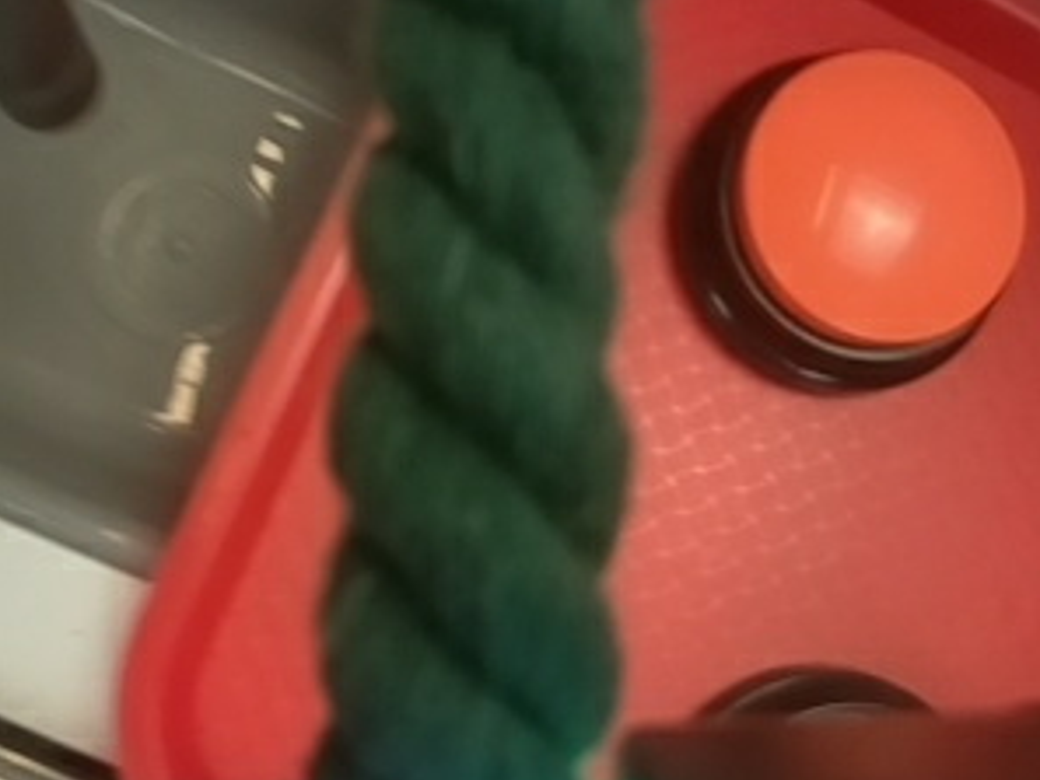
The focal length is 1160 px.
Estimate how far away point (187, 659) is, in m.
0.266
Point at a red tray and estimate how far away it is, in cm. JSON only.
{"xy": [1017, 526], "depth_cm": 29.2}
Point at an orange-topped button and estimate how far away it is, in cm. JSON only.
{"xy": [877, 180], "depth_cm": 25.1}
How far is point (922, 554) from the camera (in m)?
0.289
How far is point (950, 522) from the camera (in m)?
0.290
